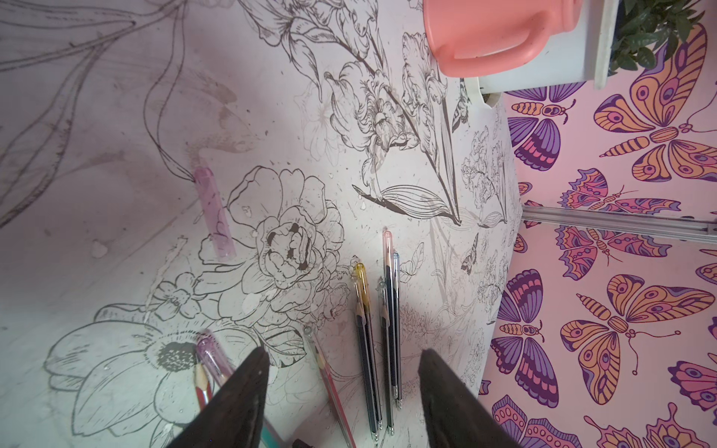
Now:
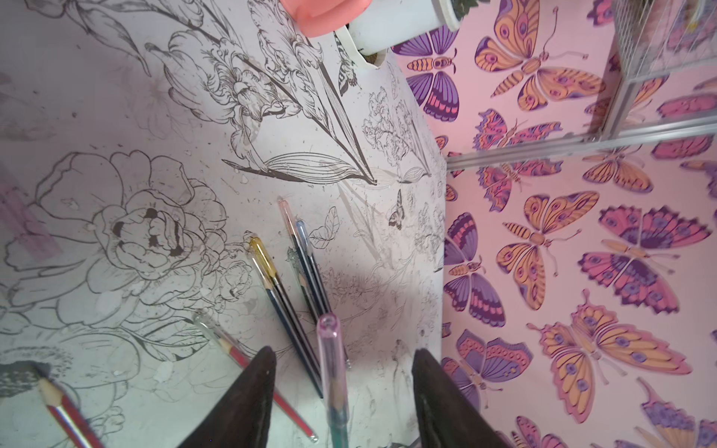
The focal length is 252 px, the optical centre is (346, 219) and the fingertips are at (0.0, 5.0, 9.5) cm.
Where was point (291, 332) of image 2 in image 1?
[366, 360]
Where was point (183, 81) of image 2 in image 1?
[342, 109]
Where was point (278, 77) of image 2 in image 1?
[409, 110]
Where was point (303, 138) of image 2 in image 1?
[414, 171]
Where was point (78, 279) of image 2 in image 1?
[237, 278]
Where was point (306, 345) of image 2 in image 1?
[373, 375]
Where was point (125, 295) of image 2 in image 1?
[262, 299]
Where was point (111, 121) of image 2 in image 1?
[287, 141]
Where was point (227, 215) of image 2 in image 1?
[344, 238]
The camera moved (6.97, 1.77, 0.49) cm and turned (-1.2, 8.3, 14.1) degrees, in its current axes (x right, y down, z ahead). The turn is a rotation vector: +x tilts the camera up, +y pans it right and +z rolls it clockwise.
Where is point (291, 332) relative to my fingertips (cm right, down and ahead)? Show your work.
Match in image 1: (366, 360)
Lens distortion: small
Corrected for the turn = (366, 360) rotated by (1.2, -8.3, -14.1) degrees = (362, 347)
Disparity in x = 362 - 291 = 71 px
Pixels from centre = 362 - 346 = 16 px
Depth = (focal length * move right - pixels from centre * move ahead) / disparity = (252 * 6.97 - 16 * 0.49) / 71 = (1756.44 - 7.84) / 71 = 1748.6 / 71 = 24.6 cm
Right of the camera ≈ -5.4 cm
Down from the camera ≈ 10.4 cm
From the fingertips = (right, down, depth) - fingertips = (-5.4, 10.4, 24.6) - (0.0, 5.0, 9.5) = (-5.4, 5.4, 15.1) cm
Is that point where the fingertips would close? no
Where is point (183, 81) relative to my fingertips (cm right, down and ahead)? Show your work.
Match in image 1: (342, 109)
Lens distortion: small
Corrected for the turn = (342, 109) rotated by (1.2, -8.3, -14.1) degrees = (277, 109)
Disparity in x = 277 - 183 = 94 px
Pixels from centre = 277 - 346 = -69 px
Depth = (focal length * move right - pixels from centre * move ahead) / disparity = (252 * 6.97 - (-69) * 0.49) / 94 = (1756.44 - (-33.81)) / 94 = 1790.25 / 94 = 19.0 cm
Right of the camera ≈ -12.3 cm
Down from the camera ≈ -9.8 cm
From the fingertips = (right, down, depth) - fingertips = (-12.3, -9.8, 19.0) - (0.0, 5.0, 9.5) = (-12.3, -14.8, 9.5) cm
Is that point where the fingertips would close? no
